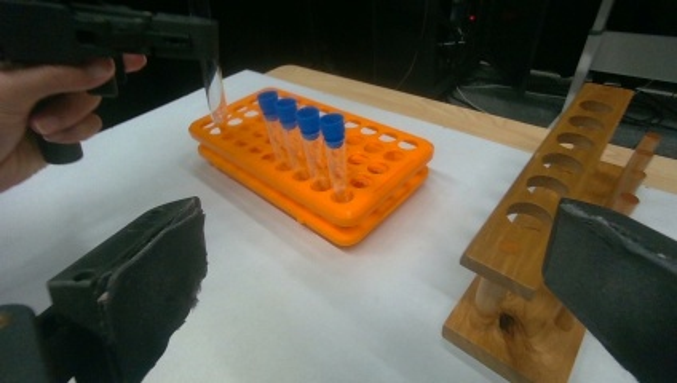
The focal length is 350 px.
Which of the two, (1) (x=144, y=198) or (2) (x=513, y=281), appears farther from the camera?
(1) (x=144, y=198)

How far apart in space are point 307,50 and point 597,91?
144.8 centimetres

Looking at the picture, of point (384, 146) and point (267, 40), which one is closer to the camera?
point (384, 146)

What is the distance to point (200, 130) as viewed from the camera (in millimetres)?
375

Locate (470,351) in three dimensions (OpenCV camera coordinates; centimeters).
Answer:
(8.1, 9.9, 21.2)

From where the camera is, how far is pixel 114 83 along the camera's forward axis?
8.96 inches

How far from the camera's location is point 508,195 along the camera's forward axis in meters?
0.20

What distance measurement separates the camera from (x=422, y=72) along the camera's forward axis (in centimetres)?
163.4

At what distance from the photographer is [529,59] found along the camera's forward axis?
1.46m

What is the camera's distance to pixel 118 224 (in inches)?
13.35

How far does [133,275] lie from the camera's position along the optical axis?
6.1 cm

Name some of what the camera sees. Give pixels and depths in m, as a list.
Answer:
- wooden rack [542,198]: 0.194 m

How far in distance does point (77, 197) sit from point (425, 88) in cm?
156.9

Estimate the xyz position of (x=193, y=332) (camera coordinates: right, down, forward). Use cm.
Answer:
(-10.1, 10.0, 24.3)

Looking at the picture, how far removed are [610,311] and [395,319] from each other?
0.591 feet

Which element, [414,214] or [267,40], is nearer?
[414,214]

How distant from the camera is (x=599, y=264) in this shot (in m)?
0.07

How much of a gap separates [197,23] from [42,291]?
251 mm
